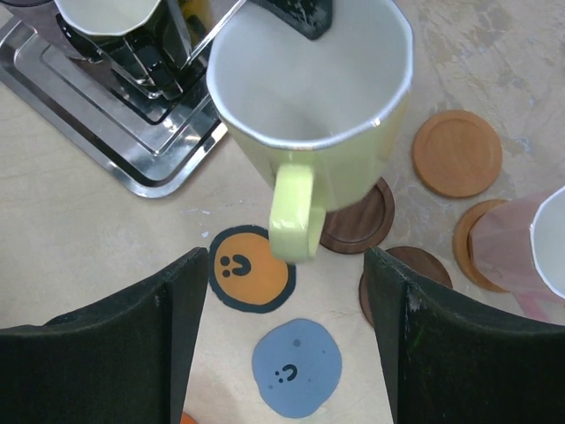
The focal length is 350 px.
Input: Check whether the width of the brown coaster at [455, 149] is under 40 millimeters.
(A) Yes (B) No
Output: (B) No
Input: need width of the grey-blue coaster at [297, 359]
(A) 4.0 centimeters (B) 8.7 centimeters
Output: (B) 8.7 centimeters
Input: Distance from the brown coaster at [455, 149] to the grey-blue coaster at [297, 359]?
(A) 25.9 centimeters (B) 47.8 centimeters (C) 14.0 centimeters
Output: (A) 25.9 centimeters
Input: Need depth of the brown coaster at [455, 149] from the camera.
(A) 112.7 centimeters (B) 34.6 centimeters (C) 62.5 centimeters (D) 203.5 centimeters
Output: (B) 34.6 centimeters
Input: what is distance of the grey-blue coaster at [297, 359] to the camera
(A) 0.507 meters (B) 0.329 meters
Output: (B) 0.329 meters
